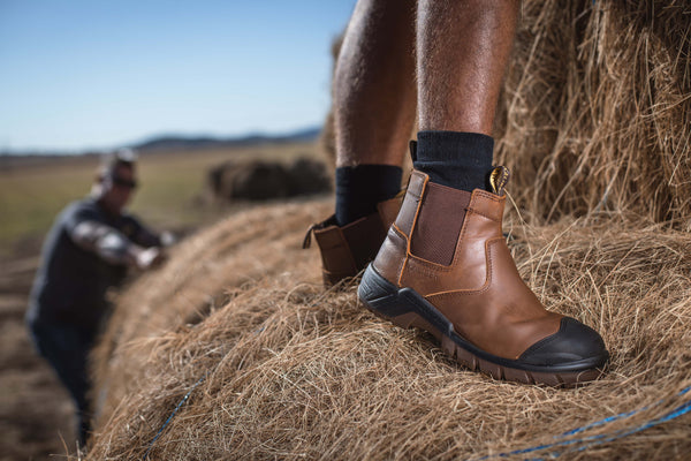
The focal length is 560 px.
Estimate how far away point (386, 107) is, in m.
0.872
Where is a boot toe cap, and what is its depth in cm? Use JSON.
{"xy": [568, 348], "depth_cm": 63.9}
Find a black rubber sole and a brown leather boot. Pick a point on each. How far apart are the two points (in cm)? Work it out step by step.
Black rubber sole: at (461, 347), depth ≈ 69.1 cm
Brown leather boot: at (473, 289), depth ≈ 69.3 cm
Offset in the image plane ≈ 7.3 cm
Depth offset = 69.3 - 69.1 = 0.2 cm
Total distance = sqrt(offset in the image plane^2 + depth offset^2) = sqrt(7.3^2 + 0.2^2) = 7.3 cm
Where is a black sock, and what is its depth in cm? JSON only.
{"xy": [455, 158], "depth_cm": 69.2}
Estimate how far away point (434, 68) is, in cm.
70.0
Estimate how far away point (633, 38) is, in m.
0.903
